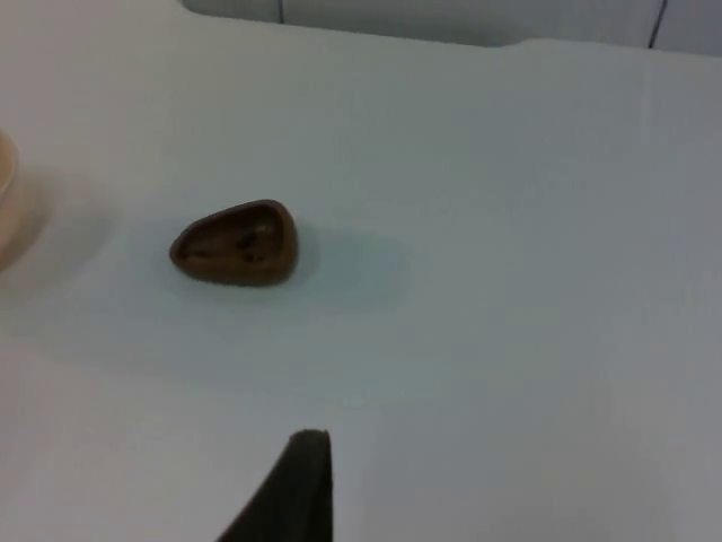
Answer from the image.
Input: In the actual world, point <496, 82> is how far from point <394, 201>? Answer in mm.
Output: 197 mm
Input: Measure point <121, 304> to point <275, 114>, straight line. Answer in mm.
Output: 248 mm
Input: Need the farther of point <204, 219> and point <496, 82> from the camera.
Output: Point <496, 82>
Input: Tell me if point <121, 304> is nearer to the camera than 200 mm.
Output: Nope
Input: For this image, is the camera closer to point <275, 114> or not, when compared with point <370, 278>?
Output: Nope
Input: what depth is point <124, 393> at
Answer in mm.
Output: 454 mm
